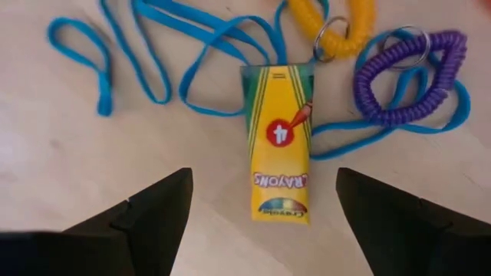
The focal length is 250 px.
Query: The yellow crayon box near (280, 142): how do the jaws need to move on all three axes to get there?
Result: 0.3 inches to the right; 0.2 inches up; 1.1 inches forward
